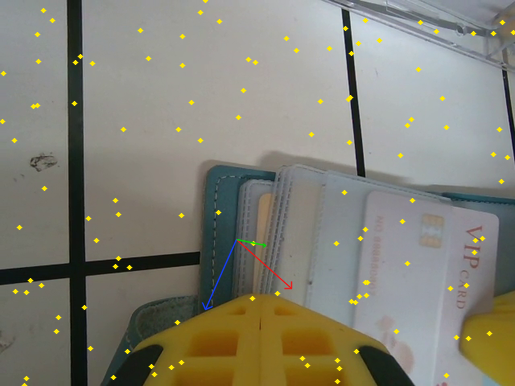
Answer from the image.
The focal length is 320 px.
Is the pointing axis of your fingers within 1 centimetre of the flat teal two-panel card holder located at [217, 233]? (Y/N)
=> N
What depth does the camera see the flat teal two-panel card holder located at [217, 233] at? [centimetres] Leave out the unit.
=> 10
